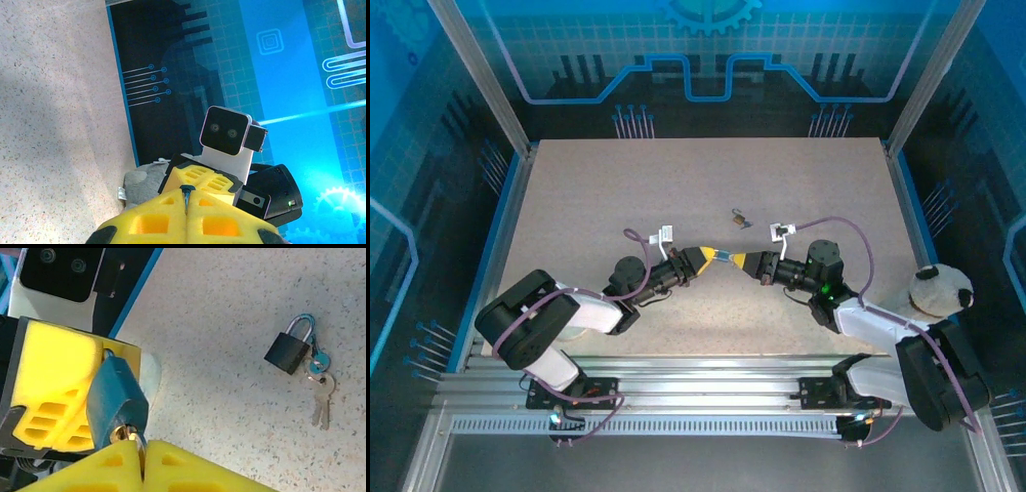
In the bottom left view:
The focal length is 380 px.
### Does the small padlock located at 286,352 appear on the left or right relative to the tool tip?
right

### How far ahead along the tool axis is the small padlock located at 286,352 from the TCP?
about 19.3 centimeters

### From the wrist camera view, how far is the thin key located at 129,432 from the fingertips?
about 0.8 centimeters

